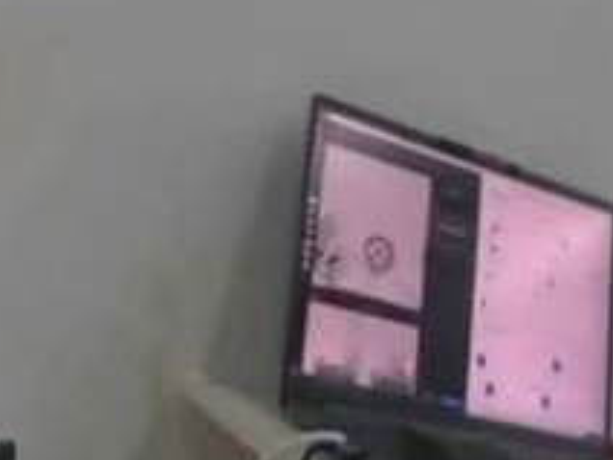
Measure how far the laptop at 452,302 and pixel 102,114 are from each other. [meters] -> The distance is about 0.330 m.
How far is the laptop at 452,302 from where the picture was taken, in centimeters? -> Estimated at 82.3 cm.
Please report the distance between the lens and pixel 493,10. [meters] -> That's 0.891 m.
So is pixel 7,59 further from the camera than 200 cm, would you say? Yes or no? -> No
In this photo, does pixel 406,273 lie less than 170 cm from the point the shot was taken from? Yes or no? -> Yes
